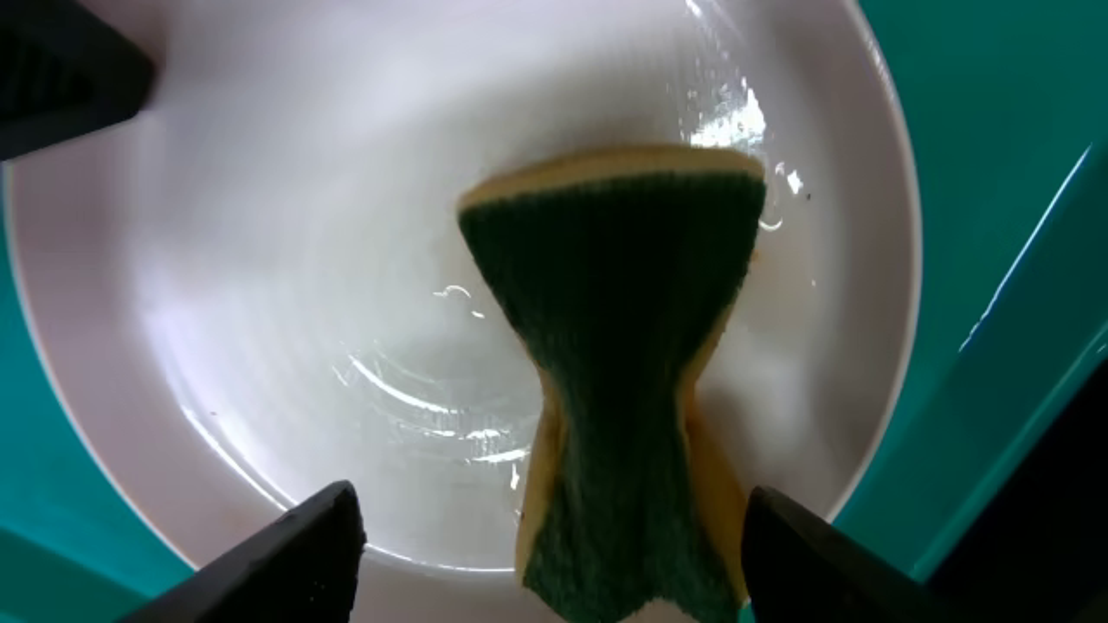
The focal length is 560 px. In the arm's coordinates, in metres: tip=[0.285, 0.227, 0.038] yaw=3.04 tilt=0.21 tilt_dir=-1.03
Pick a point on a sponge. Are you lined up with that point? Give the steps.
Sponge: at (617, 381)
Spot straight below the gripper: (571, 409)
Gap right in the image ≈ 0.010 m
Gap up in the image ≈ 0.019 m
Image right, in the arm's axes = (cos(yaw), sin(yaw)) = (cos(3.04), sin(3.04)) = (-0.995, 0.101)
Image up, in the arm's axes = (-sin(yaw), cos(yaw)) = (-0.101, -0.995)
Move = gap right × image right + gap up × image up = 0.010 × (-0.995, 0.101) + 0.019 × (-0.101, -0.995) = (-0.012, -0.018) m
Goal = tip + move = (0.285, 0.227) + (-0.012, -0.018) = (0.273, 0.209) m
Length of the move = √((-0.012)² + (-0.018)²) = 0.022 m
Lined up (within 0.02 m)? 0.022 ≥ 0.02, so no
